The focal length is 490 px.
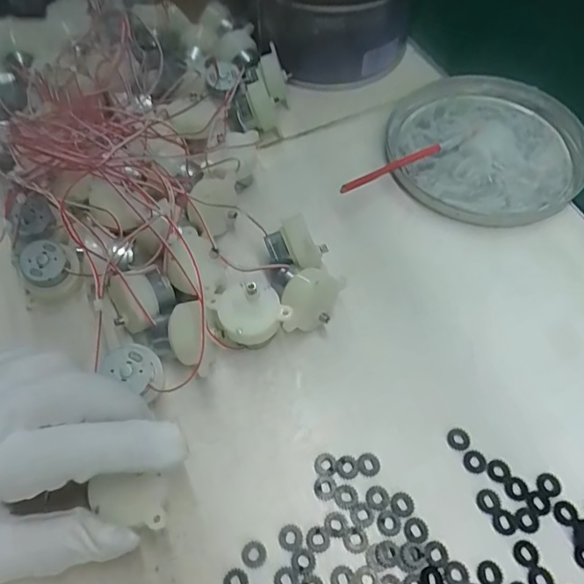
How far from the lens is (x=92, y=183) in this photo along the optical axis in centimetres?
28.3

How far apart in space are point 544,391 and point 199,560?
188 millimetres

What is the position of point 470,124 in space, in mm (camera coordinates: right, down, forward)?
(129, -121, 362)

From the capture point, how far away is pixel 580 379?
259mm

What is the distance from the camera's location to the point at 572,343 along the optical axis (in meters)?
0.27

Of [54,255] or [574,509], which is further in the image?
[54,255]

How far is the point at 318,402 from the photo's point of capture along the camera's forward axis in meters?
0.25

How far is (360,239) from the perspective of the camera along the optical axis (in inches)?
11.57

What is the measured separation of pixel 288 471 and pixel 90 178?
7.63 inches

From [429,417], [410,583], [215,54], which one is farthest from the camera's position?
[215,54]

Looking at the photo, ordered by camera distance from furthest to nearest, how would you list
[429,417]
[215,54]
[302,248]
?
[215,54] > [302,248] > [429,417]

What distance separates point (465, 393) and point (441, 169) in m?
0.16

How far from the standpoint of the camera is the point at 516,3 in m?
0.41

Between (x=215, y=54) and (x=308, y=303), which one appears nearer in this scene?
(x=308, y=303)

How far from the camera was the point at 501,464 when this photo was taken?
0.24m

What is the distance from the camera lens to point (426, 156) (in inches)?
13.38

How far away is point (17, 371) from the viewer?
20.3 centimetres

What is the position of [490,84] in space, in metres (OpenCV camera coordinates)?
(0.149, -0.155, 0.376)

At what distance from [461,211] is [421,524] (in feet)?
0.61

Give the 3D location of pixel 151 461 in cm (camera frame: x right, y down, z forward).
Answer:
(-5.7, 6.9, 19.8)

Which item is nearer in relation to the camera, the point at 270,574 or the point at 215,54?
the point at 270,574

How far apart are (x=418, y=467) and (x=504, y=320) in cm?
9.6
